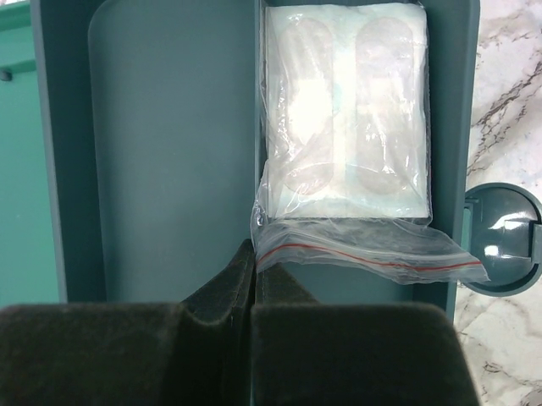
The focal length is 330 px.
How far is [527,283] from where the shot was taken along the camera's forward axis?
5.28 inches

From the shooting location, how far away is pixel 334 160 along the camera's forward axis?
13.1 cm

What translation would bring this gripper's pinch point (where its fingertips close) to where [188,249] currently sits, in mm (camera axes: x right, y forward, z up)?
(-33, 3, -1)

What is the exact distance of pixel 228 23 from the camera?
134 mm

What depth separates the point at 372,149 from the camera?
131 mm

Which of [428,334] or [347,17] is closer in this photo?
[428,334]

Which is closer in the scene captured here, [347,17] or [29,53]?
[347,17]

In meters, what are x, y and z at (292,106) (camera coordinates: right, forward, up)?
(0.008, 0.129, 0.038)

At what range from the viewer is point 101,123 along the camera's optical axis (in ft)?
0.462

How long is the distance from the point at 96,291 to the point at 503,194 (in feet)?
0.601

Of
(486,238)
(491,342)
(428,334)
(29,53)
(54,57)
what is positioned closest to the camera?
(428,334)

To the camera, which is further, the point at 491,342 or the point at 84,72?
the point at 491,342

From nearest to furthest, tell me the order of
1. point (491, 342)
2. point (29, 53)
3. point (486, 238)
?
point (486, 238) → point (29, 53) → point (491, 342)

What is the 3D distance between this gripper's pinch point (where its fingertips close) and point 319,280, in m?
0.034

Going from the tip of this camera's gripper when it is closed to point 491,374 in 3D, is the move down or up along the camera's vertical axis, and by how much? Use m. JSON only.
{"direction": "down", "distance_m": 0.116}

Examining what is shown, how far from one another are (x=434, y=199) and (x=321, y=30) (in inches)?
3.24

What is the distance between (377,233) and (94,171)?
0.123m

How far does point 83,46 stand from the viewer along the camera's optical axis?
5.24 inches

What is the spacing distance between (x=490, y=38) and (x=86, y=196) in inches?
11.31

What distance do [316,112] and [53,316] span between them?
11.3 centimetres

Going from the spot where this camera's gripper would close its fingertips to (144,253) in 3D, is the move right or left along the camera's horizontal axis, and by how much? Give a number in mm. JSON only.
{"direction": "left", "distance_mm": 53}

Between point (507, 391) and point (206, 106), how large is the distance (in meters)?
0.313

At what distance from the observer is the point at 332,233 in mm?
134

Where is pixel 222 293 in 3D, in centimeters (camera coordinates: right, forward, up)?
(-1.3, 8.7, -2.3)

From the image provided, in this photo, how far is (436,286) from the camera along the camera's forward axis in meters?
0.142

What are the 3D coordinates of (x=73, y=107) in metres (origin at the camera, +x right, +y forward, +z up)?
(-0.079, 0.131, 0.038)

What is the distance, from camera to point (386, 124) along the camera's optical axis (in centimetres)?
13.0
